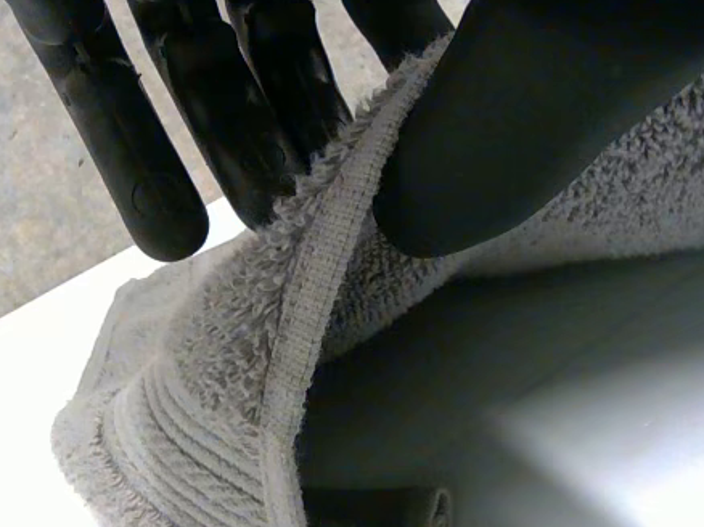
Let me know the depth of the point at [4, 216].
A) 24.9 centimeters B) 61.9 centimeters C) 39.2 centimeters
B) 61.9 centimeters

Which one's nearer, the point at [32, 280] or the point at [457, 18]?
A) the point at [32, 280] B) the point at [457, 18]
A) the point at [32, 280]

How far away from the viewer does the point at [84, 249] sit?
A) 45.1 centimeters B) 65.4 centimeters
B) 65.4 centimeters

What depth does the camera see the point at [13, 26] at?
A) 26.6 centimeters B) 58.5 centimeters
B) 58.5 centimeters

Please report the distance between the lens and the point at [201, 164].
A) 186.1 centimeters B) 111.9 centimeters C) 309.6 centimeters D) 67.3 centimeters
D) 67.3 centimeters

